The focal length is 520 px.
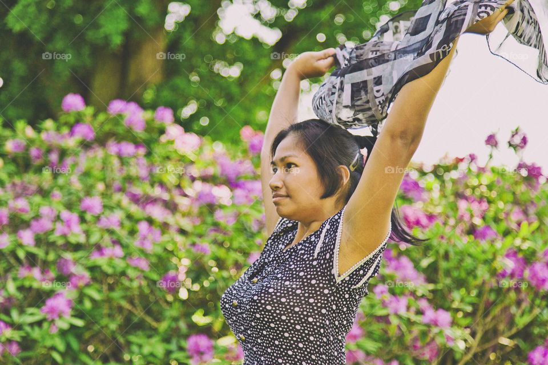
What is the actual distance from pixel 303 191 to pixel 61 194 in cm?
194

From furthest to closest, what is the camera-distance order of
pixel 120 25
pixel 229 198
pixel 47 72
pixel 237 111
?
pixel 237 111 > pixel 47 72 > pixel 120 25 > pixel 229 198

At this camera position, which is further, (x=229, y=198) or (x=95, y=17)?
(x=95, y=17)

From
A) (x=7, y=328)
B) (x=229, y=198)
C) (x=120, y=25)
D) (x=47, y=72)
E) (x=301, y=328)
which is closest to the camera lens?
(x=301, y=328)

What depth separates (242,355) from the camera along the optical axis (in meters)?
2.34

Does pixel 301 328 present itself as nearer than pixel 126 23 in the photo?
Yes

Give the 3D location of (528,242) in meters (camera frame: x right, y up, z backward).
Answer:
(1.44, -0.34, -2.94)

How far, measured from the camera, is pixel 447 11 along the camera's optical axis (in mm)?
1098

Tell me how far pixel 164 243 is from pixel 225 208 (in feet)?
1.31

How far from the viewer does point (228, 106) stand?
7383 millimetres

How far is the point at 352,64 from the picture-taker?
1.46 m

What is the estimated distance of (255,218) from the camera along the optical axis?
2826 millimetres

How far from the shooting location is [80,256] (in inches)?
102

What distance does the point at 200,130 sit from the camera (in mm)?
7254

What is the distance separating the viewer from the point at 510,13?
118cm

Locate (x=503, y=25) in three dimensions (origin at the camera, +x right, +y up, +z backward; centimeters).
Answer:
(57, 39, -130)

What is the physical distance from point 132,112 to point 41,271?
45.9 inches

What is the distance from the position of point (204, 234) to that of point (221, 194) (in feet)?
0.88

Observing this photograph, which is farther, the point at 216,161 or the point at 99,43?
the point at 99,43

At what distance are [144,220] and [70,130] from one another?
4.78 feet

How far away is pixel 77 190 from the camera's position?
9.44ft

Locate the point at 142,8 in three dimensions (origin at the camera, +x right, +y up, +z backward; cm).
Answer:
(-130, 172, -515)

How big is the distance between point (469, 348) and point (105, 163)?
91.4 inches
